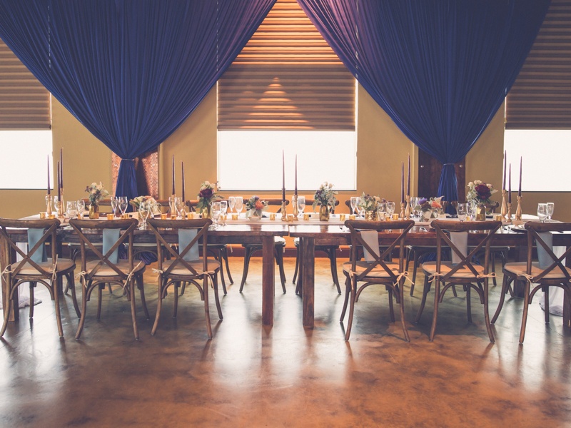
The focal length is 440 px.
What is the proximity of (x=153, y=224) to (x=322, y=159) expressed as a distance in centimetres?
343

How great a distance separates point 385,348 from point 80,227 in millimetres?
2209

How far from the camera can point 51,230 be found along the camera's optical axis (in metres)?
3.02

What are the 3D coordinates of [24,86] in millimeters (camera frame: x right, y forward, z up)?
(-3454, 5920, 1687)

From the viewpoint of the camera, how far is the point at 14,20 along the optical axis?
5548 millimetres

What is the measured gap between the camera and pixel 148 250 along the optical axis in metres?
4.33

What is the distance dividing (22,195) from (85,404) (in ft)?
15.6

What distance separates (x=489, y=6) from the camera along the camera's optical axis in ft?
17.9

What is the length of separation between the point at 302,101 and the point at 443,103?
1.81m

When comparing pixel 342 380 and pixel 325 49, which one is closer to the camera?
pixel 342 380

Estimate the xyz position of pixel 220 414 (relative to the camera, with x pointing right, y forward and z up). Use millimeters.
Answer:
(-315, 2144, -971)

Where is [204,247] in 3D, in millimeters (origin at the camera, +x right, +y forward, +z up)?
(-560, 3070, -229)

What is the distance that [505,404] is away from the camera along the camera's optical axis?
2.23m

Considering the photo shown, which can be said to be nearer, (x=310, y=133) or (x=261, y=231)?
(x=261, y=231)

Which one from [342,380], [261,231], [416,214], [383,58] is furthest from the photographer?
[383,58]

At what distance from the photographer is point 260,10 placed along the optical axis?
561 centimetres

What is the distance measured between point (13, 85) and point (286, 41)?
366 centimetres

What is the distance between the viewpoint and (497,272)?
5.11 meters

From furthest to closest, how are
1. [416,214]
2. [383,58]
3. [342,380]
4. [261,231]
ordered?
[383,58] > [416,214] > [261,231] > [342,380]

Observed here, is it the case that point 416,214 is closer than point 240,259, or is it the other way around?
point 416,214

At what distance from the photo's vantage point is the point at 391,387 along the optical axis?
240 cm

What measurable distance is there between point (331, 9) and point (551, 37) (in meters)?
2.87

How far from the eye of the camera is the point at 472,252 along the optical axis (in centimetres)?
293
